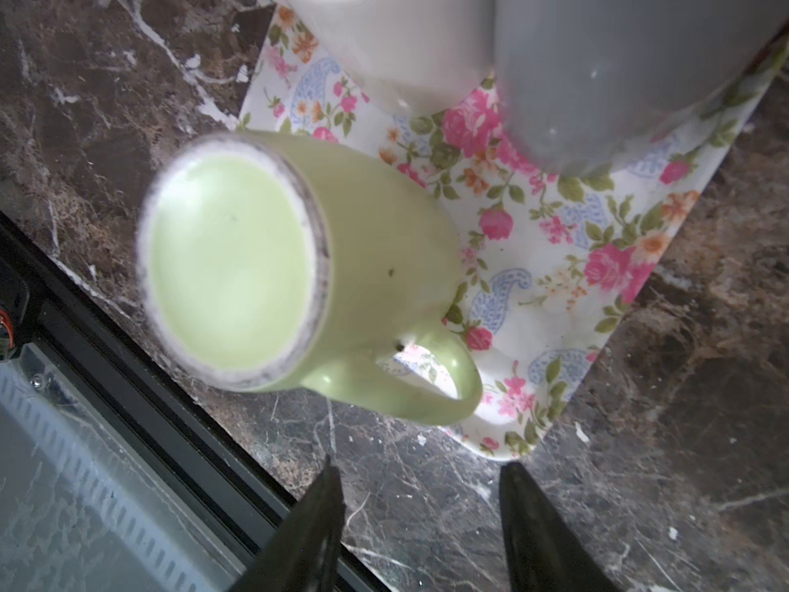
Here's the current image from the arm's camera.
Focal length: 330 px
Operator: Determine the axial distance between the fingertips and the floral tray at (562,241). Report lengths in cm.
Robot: Estimated 8.5 cm.
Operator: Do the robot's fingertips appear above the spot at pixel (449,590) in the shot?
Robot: Yes.
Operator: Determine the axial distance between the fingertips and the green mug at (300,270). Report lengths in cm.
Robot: Estimated 0.7 cm.
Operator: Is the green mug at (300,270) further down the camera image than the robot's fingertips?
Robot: No.
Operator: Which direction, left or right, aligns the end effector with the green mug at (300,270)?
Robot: From what I can see, left.
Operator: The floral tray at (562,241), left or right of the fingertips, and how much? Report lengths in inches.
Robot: Looks like 2.6 in right.
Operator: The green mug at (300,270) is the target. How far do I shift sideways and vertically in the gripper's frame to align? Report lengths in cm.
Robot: It's 2.6 cm left and 5.9 cm up in the gripper's frame.
